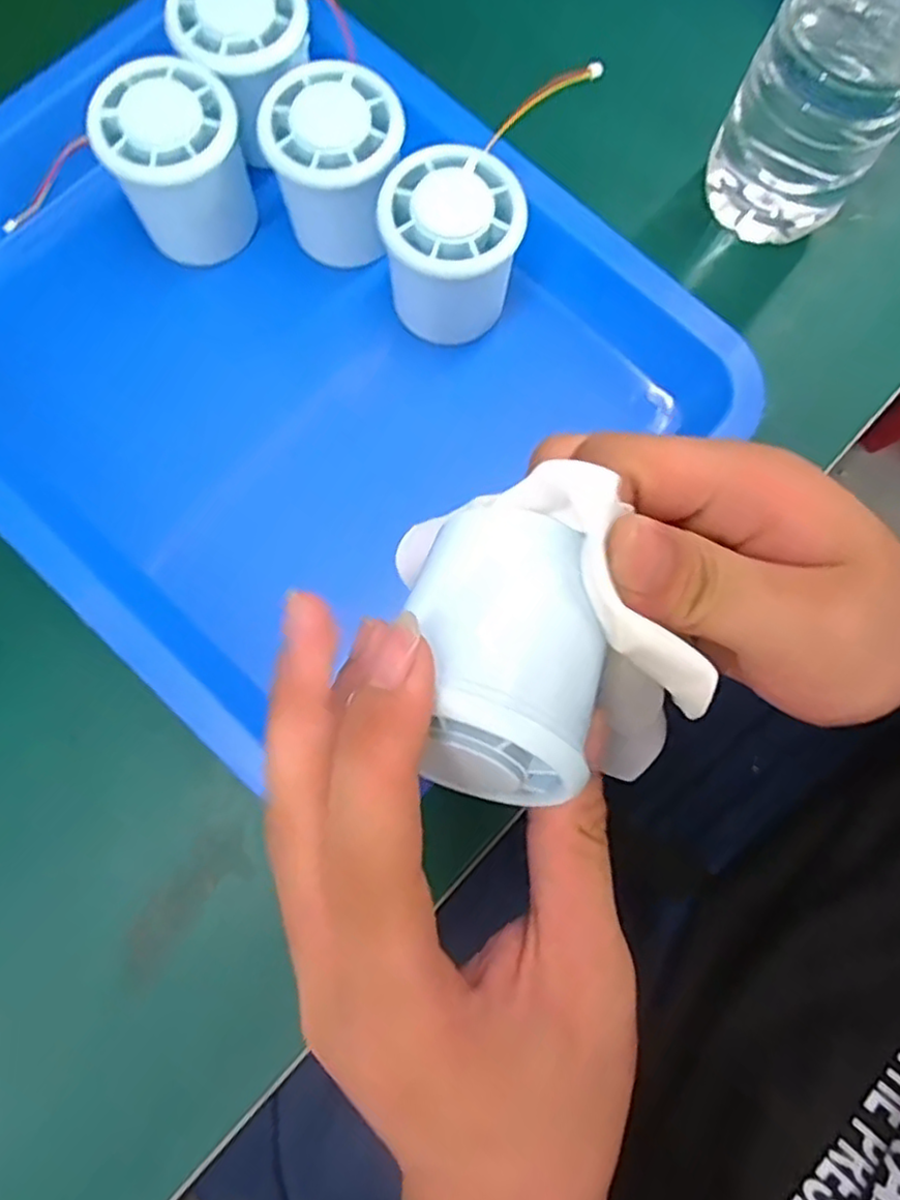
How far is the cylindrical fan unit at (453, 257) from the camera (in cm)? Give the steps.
Opposite edges: (451, 143), (451, 346)
True span ≈ 8.5 cm
Span in the image = 346 - 143 = 203 px
Focal length ≈ 700 px
Distance = focal length × true span / span in the image = 700 × 8.5 / 203 = 29.3 cm
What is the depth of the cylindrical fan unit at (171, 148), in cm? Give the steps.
Opposite edges: (122, 64), (244, 248)
True span ≈ 9.5 cm
Span in the image = √((244 - 122)² + (248 - 64)²) = 221 px
Distance = focal length × true span / span in the image = 700 × 9.5 / 221 = 30.1 cm
